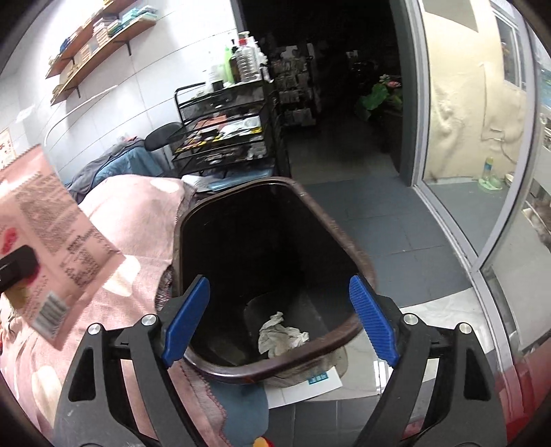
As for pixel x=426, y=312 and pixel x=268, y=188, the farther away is pixel x=426, y=312.
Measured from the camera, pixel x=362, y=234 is 1098 millimeters away.
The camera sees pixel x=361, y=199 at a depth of 1352 millimeters.
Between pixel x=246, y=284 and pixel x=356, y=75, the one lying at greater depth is pixel x=356, y=75.
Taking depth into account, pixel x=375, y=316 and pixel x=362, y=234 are 1101 millimeters apart.
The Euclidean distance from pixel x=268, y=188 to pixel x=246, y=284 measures 249 millimeters.
